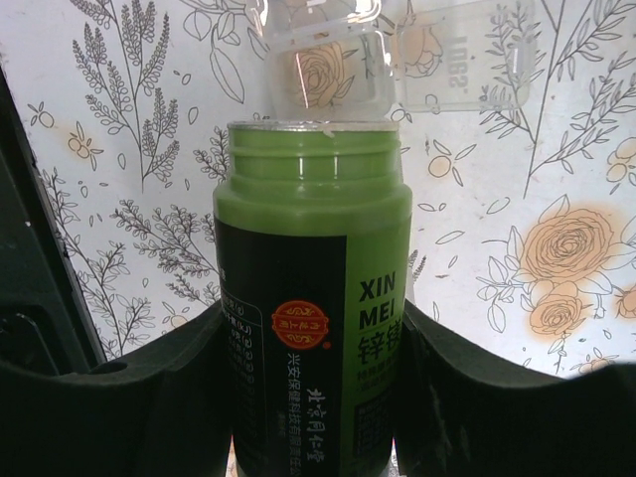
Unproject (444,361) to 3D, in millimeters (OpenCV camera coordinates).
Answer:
(25, 23, 76)

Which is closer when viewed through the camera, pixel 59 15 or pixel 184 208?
pixel 59 15

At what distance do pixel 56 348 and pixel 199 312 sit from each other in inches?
3.39

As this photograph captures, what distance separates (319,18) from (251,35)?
0.024m

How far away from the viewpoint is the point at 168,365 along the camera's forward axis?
7.3cm

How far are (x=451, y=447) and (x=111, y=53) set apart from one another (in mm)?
160

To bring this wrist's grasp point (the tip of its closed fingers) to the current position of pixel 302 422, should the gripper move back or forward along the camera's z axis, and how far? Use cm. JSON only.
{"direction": "back", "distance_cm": 5.7}

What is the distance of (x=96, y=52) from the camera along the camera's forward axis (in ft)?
0.458

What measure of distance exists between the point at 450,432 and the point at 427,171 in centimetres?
11.9

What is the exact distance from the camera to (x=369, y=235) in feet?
0.265

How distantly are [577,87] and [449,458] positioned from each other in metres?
0.146

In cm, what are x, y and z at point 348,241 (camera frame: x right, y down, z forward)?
(0.6, 0.0, 7.9)

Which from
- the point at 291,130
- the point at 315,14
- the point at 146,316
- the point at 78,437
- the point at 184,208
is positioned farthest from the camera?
the point at 146,316

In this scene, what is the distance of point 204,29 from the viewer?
136 millimetres

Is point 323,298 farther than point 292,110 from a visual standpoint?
No

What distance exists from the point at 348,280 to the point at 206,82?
104 mm

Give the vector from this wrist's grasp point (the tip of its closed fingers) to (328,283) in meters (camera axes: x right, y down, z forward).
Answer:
(0.003, -0.011, -0.068)

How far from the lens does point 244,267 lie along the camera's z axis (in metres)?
0.085

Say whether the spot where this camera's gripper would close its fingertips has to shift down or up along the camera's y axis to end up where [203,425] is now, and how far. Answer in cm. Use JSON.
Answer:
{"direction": "down", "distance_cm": 1.8}

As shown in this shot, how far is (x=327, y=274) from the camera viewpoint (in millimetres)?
81

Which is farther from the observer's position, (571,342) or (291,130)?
(571,342)

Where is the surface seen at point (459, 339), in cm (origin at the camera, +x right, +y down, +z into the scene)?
(3.3, 2.3, 9.2)

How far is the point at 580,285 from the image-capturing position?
0.191 meters

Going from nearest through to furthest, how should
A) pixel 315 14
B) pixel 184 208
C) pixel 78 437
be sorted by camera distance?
pixel 78 437 < pixel 315 14 < pixel 184 208

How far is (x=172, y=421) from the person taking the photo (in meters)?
0.063

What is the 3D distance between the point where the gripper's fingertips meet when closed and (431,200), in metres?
0.066

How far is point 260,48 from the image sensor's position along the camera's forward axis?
0.139 m
